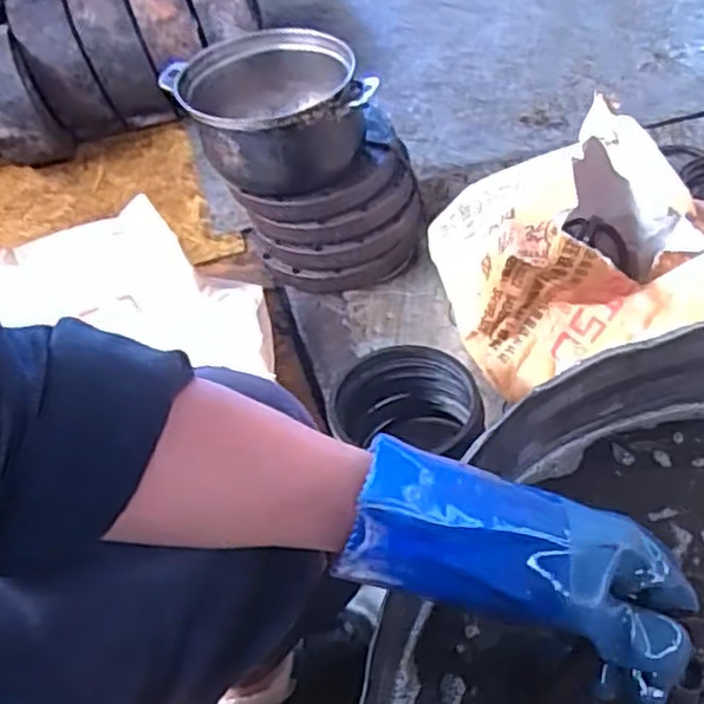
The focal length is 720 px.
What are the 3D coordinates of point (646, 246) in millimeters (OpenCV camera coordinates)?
(389, -139, 897)

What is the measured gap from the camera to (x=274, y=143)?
0.928m

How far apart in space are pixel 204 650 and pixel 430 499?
209 millimetres

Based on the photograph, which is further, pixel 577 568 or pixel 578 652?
pixel 578 652

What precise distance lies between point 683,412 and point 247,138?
0.622 meters

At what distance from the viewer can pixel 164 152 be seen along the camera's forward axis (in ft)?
4.571

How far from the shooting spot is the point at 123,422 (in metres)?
0.377

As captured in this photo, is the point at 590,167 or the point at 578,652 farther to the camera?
the point at 590,167

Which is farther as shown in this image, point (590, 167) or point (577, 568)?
point (590, 167)

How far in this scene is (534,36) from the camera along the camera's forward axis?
4.723ft

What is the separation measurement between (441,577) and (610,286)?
20.26 inches

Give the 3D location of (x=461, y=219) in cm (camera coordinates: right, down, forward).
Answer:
(15.4, -17.2, 96.7)

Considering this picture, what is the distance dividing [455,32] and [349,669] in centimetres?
126.0

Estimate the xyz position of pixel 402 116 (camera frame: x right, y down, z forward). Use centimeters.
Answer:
(10.7, -41.0, 133.8)

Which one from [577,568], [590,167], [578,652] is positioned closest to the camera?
[577,568]

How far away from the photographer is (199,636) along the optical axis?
1.478ft

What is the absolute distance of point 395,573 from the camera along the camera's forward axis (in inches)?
13.86

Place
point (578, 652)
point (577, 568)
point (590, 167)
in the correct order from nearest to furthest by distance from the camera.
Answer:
point (577, 568)
point (578, 652)
point (590, 167)

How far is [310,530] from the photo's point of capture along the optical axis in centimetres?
37.9

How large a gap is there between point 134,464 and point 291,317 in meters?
0.694

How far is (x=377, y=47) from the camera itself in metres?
1.502

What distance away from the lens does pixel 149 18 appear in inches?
52.30

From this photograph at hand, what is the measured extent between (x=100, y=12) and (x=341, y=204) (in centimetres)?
62.4
